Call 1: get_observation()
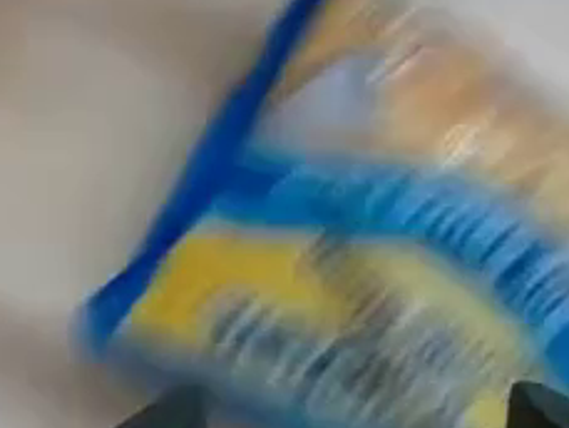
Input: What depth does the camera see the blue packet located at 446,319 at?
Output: 18.8 cm
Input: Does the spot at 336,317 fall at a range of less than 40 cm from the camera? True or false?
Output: True
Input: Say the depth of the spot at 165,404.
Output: 9.6 cm
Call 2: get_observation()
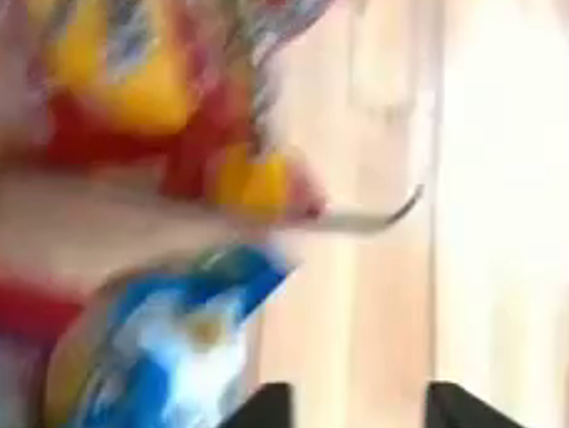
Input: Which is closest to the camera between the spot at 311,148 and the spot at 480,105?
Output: The spot at 311,148
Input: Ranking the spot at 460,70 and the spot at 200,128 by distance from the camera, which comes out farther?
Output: The spot at 460,70
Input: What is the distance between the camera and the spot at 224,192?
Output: 23.2 cm
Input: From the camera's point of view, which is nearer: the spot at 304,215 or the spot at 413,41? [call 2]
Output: The spot at 304,215
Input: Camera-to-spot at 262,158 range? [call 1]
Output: 19.8 cm
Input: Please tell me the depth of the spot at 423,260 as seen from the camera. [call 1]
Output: 18.9 cm
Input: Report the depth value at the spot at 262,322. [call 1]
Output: 19.4 cm
